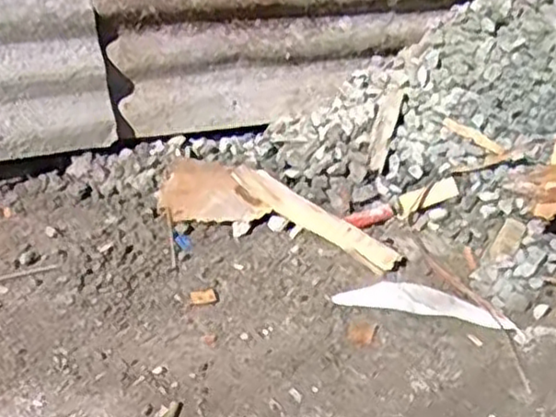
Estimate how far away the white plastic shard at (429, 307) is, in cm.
87.5
